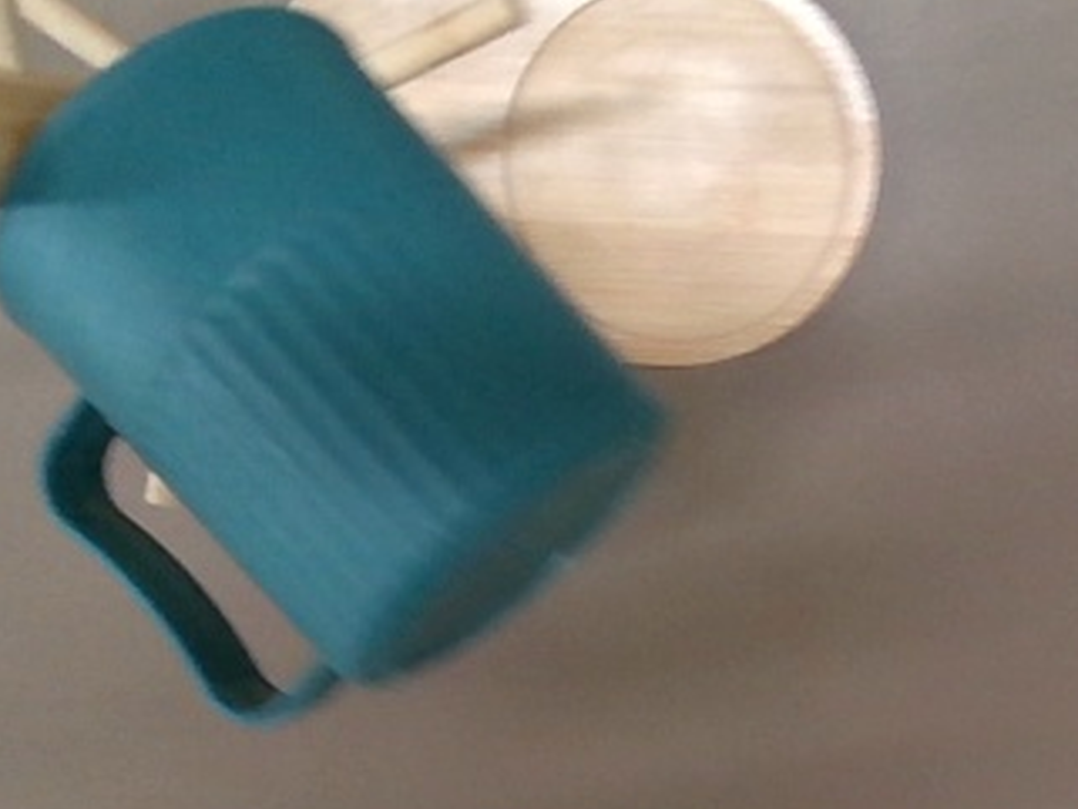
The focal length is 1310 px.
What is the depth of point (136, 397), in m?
0.214
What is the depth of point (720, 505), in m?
0.493
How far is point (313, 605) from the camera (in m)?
0.218
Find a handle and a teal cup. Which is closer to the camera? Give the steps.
Handle: pixel (75, 485), depth ≈ 26.5 cm
Teal cup: pixel (283, 307), depth ≈ 20.5 cm
Comparison: 20.5 < 26.5
Closer to the camera: teal cup
